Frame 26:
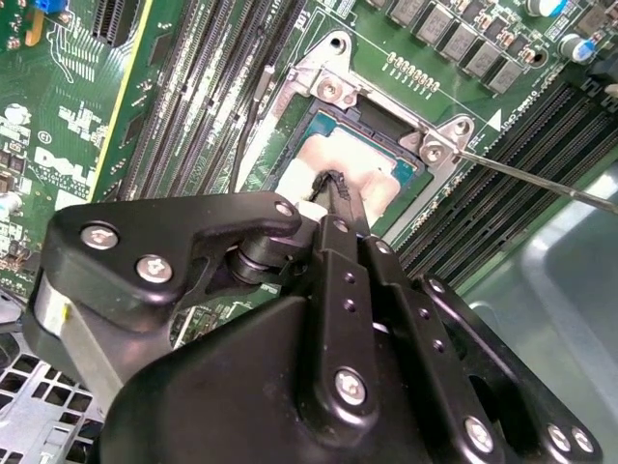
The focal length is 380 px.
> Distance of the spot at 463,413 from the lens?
Roughly 7.1 centimetres.
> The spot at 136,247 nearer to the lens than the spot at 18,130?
Yes.
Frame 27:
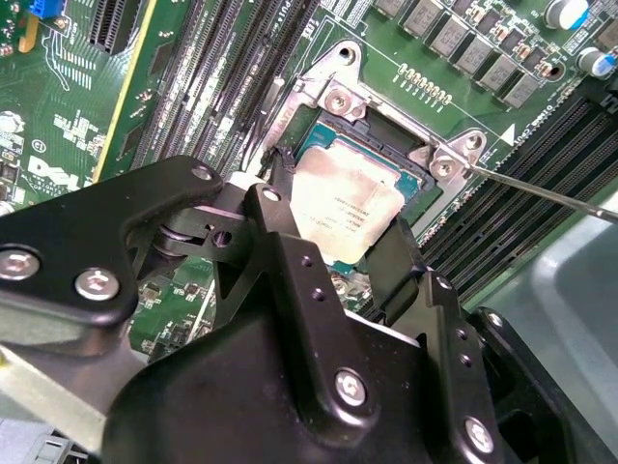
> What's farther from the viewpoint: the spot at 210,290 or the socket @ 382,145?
The spot at 210,290.
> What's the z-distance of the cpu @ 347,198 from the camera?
Roughly 14.5 centimetres.
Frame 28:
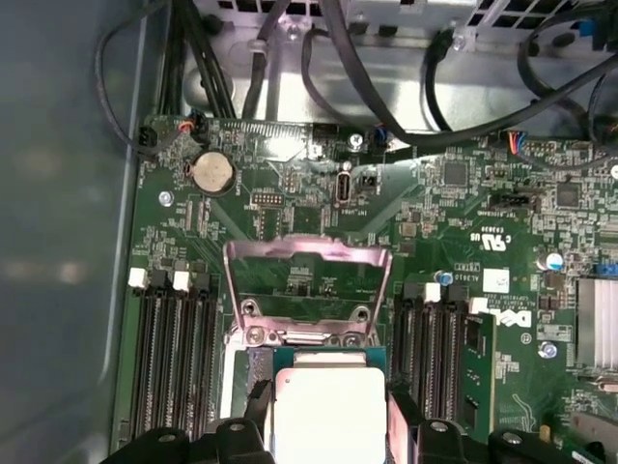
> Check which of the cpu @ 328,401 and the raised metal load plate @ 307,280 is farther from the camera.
The raised metal load plate.
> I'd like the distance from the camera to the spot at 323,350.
Roughly 15.7 centimetres.
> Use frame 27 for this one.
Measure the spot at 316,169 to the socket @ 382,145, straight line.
Roughly 2.6 centimetres.
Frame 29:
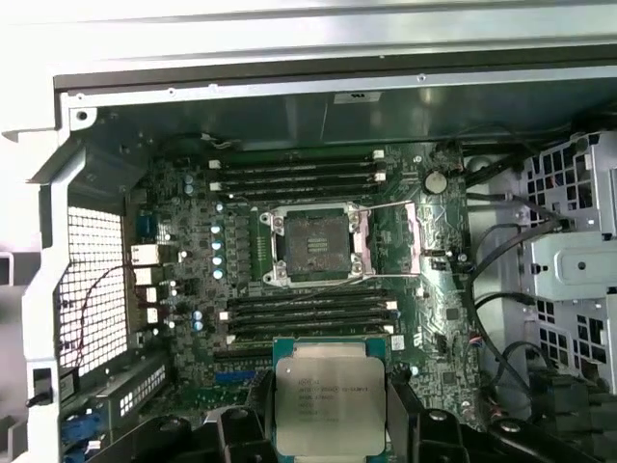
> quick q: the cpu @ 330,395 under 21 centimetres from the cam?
Yes.
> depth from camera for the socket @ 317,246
Roughly 35.4 centimetres.
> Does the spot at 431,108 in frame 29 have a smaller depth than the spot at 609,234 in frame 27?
No.
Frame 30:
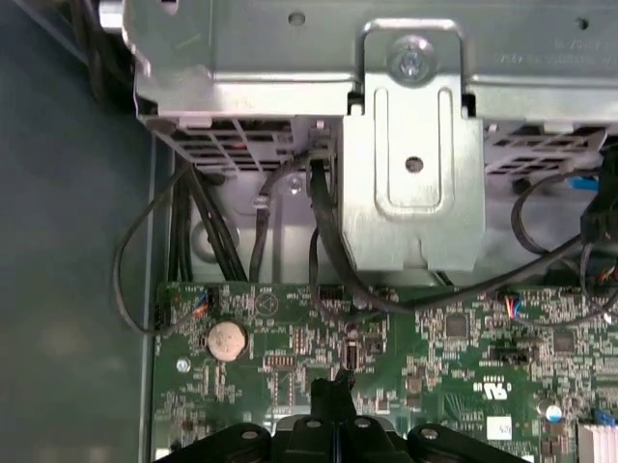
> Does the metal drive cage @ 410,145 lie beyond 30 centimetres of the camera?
No.
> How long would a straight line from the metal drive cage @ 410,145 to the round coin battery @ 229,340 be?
Roughly 13.5 centimetres.
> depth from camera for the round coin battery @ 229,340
Roughly 20.2 centimetres.
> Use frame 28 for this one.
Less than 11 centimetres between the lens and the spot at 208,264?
No.
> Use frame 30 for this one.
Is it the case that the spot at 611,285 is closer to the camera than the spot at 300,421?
No.
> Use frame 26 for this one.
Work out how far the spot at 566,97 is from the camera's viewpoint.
Roughly 13.5 centimetres.
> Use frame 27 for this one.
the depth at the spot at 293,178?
Roughly 13.3 centimetres.
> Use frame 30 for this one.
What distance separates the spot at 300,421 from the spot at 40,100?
Roughly 12.9 centimetres.
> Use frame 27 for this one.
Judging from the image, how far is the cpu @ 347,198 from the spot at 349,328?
Roughly 7.5 centimetres.
